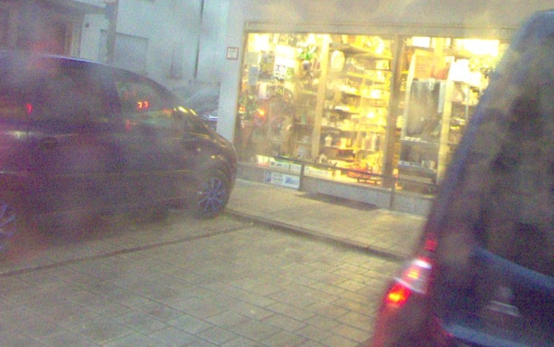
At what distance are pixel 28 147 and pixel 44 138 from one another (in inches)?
8.3

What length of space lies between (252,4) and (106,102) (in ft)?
15.7

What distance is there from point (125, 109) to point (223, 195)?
1758 millimetres

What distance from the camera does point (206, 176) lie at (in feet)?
21.8

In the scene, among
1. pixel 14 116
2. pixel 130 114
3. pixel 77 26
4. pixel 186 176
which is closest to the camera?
pixel 14 116

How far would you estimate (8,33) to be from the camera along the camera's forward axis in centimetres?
1834

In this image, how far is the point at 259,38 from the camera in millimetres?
9970

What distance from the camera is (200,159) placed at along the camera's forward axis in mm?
6448

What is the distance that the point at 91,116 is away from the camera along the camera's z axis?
515 centimetres

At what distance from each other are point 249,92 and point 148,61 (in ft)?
42.6

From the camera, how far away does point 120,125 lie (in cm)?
551

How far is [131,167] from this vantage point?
5.53 meters

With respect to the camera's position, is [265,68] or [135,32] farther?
[135,32]

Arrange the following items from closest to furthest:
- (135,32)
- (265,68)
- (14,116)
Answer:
(14,116), (265,68), (135,32)

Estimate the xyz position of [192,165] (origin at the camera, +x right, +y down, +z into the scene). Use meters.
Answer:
(-0.91, -0.10, 6.44)

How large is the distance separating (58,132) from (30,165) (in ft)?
1.21

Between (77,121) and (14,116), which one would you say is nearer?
(14,116)

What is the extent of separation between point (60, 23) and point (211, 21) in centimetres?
527

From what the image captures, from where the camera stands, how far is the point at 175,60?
2228cm

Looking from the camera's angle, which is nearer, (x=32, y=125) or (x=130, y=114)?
(x=32, y=125)

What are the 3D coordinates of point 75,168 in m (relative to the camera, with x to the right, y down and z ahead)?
(-1.66, -0.06, 5.01)

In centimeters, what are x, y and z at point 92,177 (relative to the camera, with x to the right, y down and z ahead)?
(-159, 2, 522)

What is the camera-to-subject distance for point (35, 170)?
4.77m
